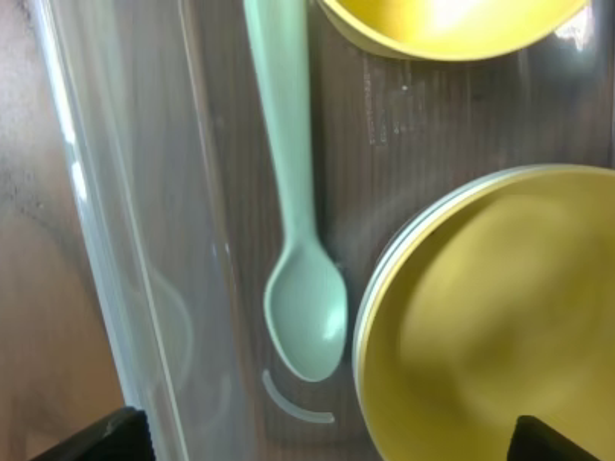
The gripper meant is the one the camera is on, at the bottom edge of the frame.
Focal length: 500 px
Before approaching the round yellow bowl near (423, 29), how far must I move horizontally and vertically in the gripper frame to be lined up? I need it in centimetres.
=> 3.6 centimetres right and 7.7 centimetres up
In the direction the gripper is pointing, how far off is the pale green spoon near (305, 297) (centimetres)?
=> approx. 10.5 centimetres
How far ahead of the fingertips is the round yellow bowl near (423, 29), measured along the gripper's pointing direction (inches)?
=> approx. 5.0 inches
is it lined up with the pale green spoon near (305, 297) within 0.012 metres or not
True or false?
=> false
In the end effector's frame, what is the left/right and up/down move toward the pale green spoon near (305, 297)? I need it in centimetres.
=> 0.8 centimetres left and 2.1 centimetres down
